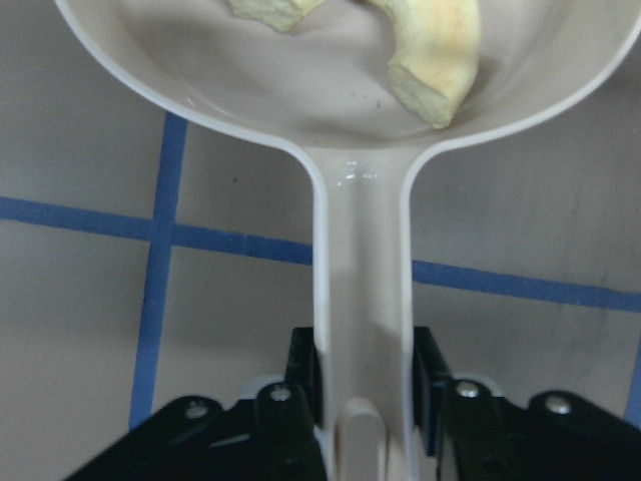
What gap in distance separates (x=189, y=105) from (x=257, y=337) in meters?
0.10

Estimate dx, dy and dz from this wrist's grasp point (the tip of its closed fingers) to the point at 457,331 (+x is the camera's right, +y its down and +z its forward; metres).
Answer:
(0.049, 0.004, 0.061)

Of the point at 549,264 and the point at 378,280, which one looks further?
the point at 549,264

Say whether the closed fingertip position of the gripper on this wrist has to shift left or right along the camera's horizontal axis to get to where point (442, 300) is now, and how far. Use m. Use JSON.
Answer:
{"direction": "right", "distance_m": 0.042}

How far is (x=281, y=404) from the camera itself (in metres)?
0.10

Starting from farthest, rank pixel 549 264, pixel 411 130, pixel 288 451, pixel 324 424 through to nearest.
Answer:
pixel 549 264 → pixel 411 130 → pixel 324 424 → pixel 288 451

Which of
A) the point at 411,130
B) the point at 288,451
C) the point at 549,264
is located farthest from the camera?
the point at 549,264

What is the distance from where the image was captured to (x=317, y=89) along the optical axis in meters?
0.20

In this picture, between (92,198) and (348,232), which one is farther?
(92,198)

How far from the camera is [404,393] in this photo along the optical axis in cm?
14.6

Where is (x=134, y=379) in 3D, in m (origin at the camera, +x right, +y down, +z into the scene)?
(-0.089, 0.064, 0.213)

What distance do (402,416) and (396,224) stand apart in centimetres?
6.0

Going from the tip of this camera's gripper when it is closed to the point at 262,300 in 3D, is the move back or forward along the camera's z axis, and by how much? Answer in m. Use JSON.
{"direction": "forward", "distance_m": 0.055}

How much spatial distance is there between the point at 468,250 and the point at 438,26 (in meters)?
0.10

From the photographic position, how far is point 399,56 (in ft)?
0.60

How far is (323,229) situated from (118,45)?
99 mm

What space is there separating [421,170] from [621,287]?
11.2 centimetres

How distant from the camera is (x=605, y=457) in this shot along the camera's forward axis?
0.09 meters

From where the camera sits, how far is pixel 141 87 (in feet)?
0.51

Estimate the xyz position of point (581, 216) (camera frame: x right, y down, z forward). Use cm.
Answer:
(11.8, -1.1, 21.9)

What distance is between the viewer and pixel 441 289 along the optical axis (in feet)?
0.72

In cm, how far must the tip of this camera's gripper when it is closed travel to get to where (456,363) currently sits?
8.2

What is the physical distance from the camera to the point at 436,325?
220mm

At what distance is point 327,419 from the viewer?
0.471ft

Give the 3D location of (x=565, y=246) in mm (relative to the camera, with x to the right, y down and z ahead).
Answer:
(111, 3, 220)

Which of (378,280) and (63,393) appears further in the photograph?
(63,393)

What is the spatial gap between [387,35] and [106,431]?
0.708 ft
